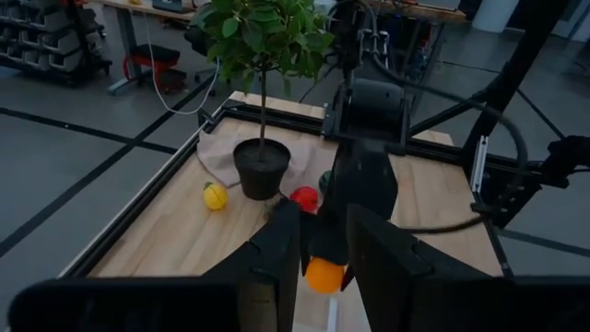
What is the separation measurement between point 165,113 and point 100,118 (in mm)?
477

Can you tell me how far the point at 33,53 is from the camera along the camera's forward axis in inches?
99.08

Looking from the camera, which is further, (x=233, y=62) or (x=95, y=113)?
(x=95, y=113)

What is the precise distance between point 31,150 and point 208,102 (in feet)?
4.270

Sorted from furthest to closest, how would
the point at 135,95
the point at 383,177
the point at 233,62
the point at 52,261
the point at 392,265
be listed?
the point at 135,95 > the point at 52,261 > the point at 233,62 > the point at 383,177 > the point at 392,265

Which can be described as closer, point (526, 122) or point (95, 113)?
point (95, 113)

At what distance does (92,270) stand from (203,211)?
209 millimetres

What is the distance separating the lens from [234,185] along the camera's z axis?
2.255 ft

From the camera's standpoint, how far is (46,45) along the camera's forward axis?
2.406m

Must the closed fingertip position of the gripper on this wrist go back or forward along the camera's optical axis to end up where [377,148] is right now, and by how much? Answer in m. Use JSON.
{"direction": "forward", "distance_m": 0.168}

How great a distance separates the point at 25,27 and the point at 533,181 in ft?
11.486

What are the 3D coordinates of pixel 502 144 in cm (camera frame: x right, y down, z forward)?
(187.2, -22.4, 269.3)

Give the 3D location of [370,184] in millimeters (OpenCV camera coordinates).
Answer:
(67, 15, 276)

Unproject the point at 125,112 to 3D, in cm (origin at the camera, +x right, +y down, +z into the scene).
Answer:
(-139.4, -45.5, 241.5)

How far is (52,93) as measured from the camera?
251.6cm

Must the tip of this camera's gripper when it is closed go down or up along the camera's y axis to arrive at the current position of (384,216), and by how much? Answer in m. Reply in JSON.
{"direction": "down", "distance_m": 0.026}

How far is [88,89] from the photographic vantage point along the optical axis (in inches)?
103.56

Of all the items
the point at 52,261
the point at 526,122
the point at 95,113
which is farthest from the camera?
the point at 526,122

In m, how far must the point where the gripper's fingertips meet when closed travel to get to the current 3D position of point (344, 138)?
0.220

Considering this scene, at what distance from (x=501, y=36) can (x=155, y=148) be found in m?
6.438

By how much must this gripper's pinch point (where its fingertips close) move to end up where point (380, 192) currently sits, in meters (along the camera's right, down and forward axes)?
(0.067, 0.003, 0.167)

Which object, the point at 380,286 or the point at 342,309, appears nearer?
the point at 380,286

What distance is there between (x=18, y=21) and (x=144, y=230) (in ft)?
9.736

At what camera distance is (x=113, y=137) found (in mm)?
2143

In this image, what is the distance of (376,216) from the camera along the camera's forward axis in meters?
0.092

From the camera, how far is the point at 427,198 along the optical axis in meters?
0.735

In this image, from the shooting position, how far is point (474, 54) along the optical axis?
4769mm
